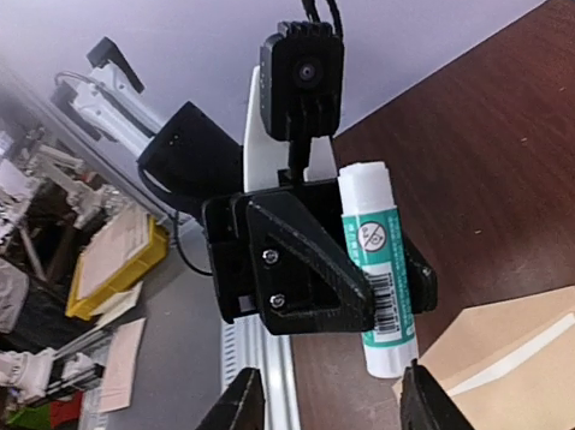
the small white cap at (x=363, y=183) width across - 1.7 cm.
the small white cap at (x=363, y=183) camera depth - 13.5 cm.
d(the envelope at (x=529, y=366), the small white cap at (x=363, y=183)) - 32.5 cm.
